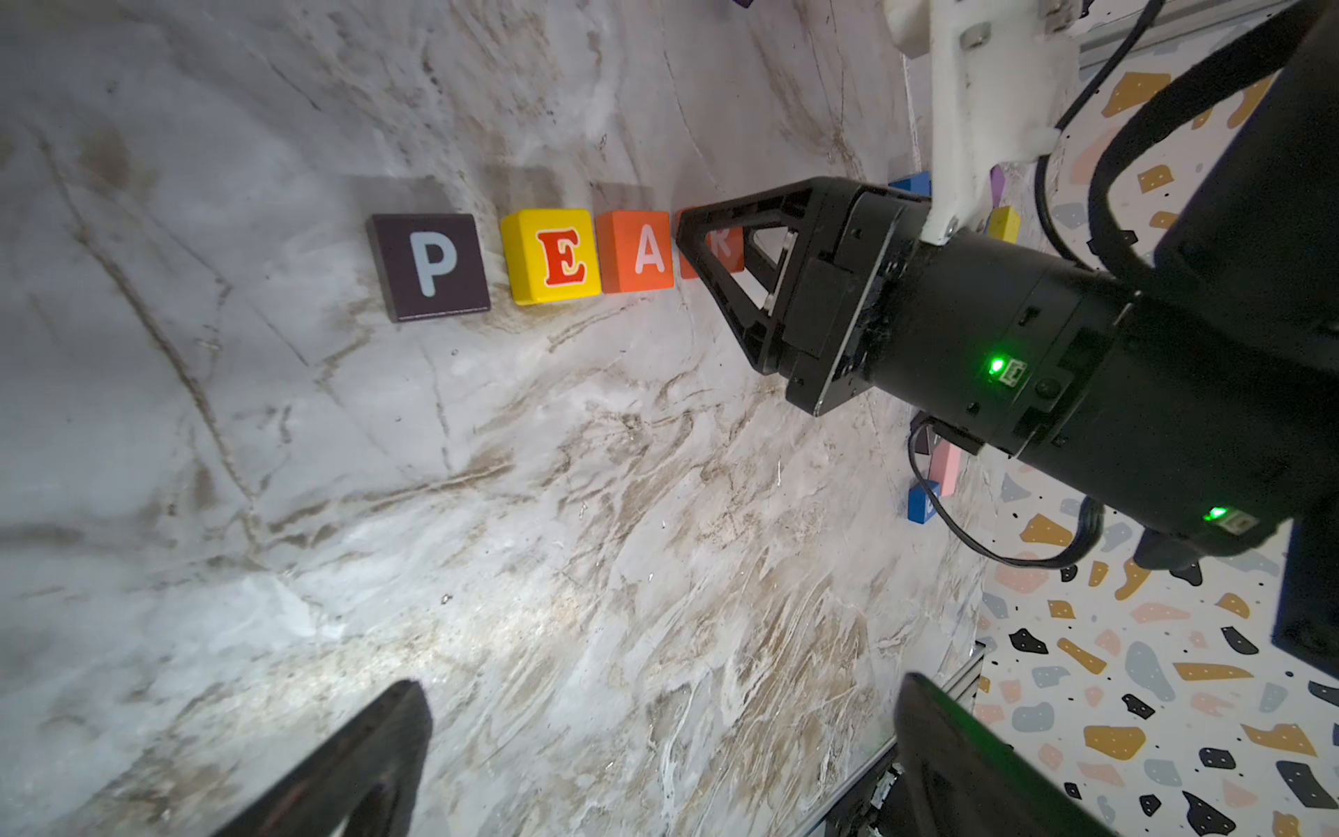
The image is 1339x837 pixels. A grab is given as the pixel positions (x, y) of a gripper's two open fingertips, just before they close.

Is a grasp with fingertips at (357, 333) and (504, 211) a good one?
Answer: No

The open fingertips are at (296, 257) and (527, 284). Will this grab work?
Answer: No

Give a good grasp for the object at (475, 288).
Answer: [[408, 159], [437, 369]]

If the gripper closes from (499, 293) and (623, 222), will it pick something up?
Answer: No

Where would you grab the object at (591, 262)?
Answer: [[522, 179], [561, 329]]

